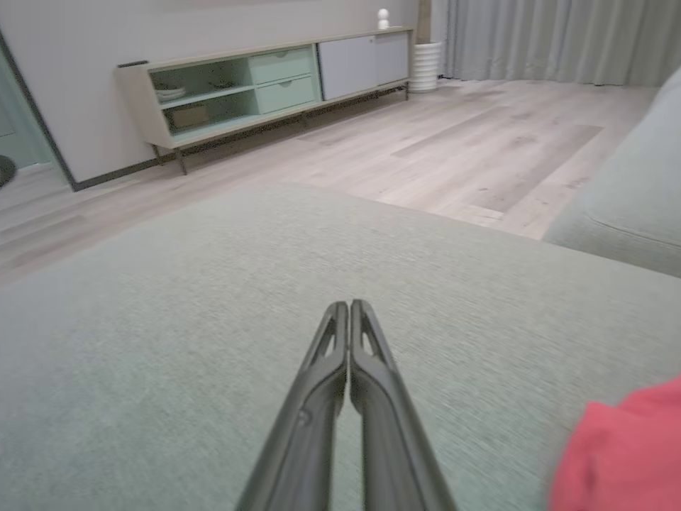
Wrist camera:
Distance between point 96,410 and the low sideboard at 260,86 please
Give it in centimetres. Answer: Approximately 203.5 cm.
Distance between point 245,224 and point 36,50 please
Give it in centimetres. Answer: Approximately 182.8 cm.
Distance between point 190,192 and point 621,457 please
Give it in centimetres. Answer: Approximately 170.8 cm.
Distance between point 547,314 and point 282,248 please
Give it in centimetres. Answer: Approximately 23.1 cm.
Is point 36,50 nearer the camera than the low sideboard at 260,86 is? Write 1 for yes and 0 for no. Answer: 1
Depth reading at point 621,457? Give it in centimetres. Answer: Approximately 11.7 cm.
